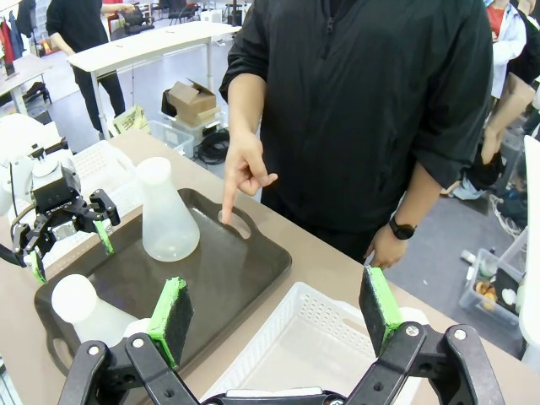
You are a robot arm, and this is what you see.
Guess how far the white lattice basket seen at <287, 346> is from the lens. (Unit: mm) Approx. 418 mm
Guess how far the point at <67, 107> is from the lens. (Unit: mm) Approx. 2867 mm
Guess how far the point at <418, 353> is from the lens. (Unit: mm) Approx. 82 mm
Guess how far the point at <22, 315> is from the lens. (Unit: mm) Approx. 398 mm
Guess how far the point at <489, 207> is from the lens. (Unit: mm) Approx. 2003 mm
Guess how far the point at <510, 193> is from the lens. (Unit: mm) Approx. 1927 mm
